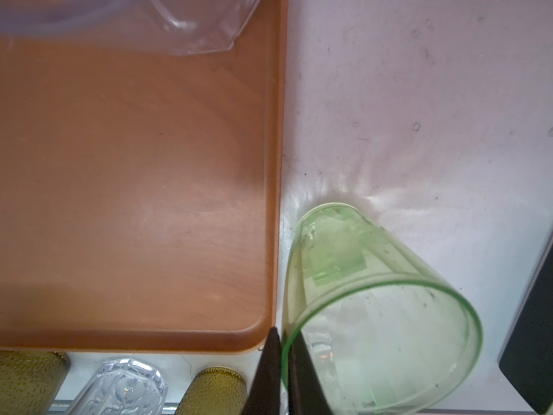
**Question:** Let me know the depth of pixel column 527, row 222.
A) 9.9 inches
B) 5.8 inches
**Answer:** B)

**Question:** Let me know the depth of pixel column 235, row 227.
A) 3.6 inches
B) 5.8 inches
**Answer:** B)

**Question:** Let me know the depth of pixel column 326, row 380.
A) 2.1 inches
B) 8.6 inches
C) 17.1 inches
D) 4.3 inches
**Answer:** D)

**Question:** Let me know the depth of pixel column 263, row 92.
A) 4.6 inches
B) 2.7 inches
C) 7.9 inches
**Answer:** A)

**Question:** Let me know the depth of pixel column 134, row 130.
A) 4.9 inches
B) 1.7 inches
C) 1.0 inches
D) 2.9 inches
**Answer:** A)

